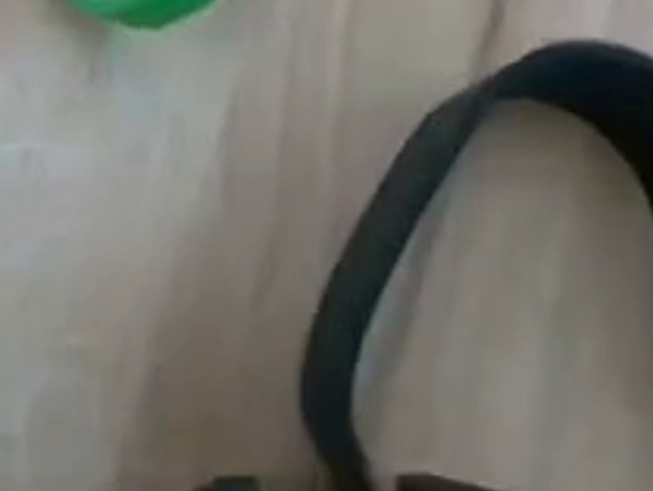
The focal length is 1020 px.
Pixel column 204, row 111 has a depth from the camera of 10.3 centimeters.
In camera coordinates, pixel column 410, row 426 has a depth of 10.6 centimeters.
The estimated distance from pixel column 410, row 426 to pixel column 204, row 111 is 3.9 centimeters.
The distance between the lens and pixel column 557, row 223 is 11.3 centimeters.
